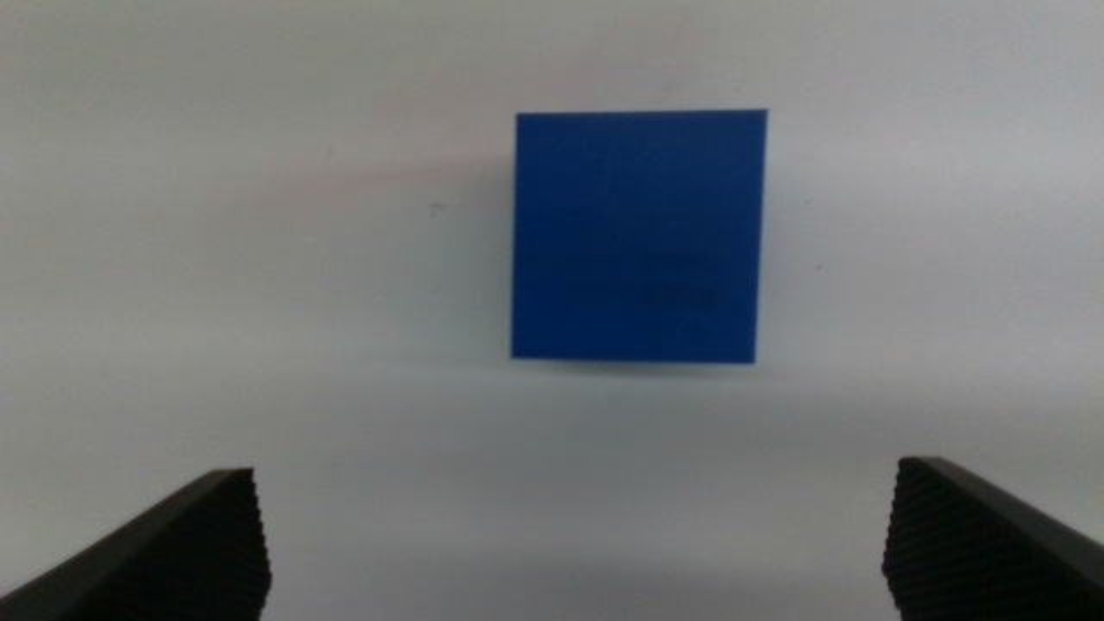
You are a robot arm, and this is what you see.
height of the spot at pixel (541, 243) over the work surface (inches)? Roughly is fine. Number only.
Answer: 2
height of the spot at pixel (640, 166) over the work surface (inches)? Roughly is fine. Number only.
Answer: 2
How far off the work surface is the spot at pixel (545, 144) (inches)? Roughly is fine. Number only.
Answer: 2
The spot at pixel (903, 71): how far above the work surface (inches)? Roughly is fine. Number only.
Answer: 0
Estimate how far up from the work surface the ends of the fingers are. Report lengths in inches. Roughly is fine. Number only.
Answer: 4
